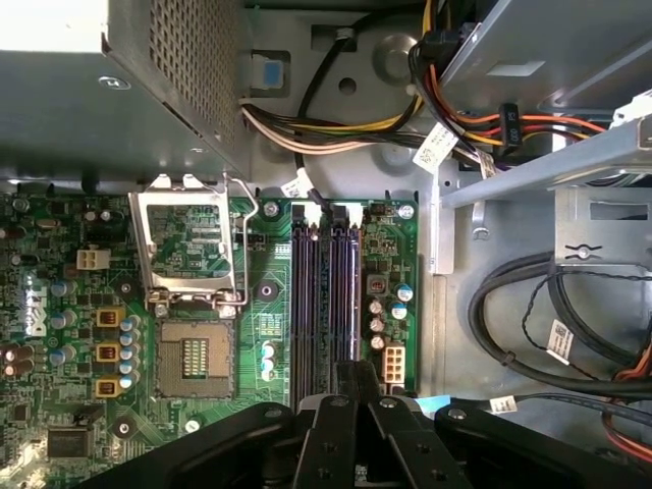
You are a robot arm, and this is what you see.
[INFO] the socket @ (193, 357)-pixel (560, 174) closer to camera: pixel (560, 174)
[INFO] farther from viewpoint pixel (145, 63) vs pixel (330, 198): pixel (330, 198)
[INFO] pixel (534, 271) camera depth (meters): 0.216
